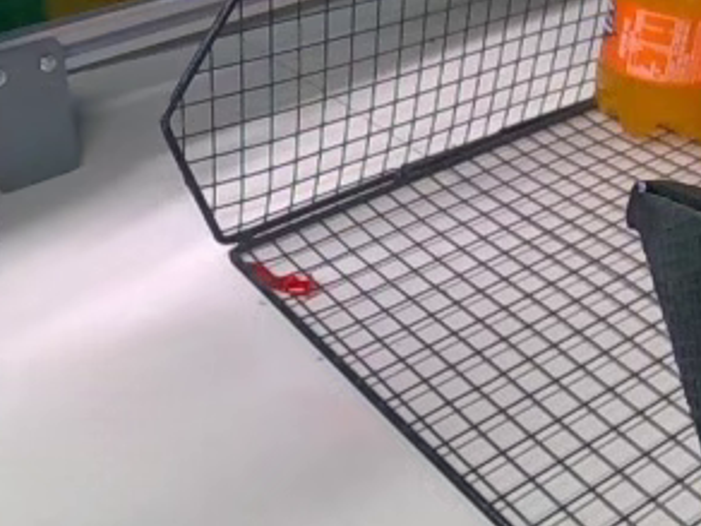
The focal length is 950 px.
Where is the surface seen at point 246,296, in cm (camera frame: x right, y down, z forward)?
(-4.1, 1.3, 37.6)

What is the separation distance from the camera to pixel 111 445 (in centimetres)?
31.4

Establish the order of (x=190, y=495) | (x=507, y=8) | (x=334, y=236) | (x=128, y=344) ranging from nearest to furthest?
(x=190, y=495), (x=128, y=344), (x=334, y=236), (x=507, y=8)

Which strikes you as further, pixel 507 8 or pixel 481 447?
pixel 507 8

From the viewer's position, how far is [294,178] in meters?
0.439

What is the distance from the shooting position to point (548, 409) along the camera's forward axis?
334 mm

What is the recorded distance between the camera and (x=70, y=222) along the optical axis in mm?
410

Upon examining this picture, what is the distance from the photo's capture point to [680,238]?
94 millimetres

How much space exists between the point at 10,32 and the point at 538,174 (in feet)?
0.823

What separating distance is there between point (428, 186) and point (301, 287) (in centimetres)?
9.4

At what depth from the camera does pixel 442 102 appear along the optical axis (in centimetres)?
50.2

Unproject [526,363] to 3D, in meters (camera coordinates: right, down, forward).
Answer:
(0.062, 0.035, 0.354)

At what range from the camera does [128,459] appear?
0.310 m

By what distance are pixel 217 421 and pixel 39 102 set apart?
0.182 meters

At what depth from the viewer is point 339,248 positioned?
403 millimetres

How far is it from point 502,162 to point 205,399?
0.658 ft

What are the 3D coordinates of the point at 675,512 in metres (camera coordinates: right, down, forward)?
(0.096, 0.074, 0.308)

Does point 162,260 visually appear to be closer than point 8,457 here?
No

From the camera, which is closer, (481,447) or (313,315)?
(481,447)

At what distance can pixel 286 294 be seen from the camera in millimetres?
378

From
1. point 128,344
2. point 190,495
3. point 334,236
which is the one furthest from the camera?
point 334,236

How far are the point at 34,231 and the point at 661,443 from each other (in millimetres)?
259

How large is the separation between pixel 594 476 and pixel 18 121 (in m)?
0.276
